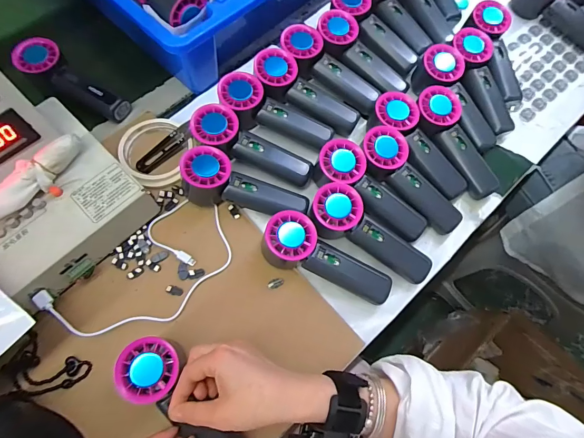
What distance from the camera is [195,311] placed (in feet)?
1.337

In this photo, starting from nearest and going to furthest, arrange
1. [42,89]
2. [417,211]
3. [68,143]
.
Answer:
[68,143] → [417,211] → [42,89]

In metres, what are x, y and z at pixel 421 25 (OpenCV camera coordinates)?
(0.192, -0.287, 0.532)

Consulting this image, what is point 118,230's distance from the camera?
39.7cm

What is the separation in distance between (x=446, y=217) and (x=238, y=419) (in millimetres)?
324

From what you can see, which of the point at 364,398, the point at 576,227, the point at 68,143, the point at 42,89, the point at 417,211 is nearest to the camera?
the point at 364,398

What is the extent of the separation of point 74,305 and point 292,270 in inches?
9.73

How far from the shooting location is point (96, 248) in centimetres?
39.4

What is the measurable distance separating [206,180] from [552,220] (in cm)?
60.7

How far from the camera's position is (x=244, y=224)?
1.461 feet

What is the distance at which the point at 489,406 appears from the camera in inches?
12.60

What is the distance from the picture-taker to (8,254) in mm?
360

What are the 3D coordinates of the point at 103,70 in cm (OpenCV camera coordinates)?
(-30.3, -23.9, 57.8)

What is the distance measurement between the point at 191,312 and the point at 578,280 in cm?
66.8

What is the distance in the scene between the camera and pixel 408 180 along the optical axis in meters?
0.450

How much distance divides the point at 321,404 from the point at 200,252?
0.217m

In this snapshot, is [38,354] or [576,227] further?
[576,227]

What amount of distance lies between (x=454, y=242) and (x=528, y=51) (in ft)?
1.211

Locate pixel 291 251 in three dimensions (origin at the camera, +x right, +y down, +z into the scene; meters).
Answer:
(0.000, 0.035, 0.392)

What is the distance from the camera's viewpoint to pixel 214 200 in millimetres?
451

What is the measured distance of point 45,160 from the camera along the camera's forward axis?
1.206 ft

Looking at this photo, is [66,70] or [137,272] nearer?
[137,272]

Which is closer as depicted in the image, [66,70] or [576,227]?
[66,70]
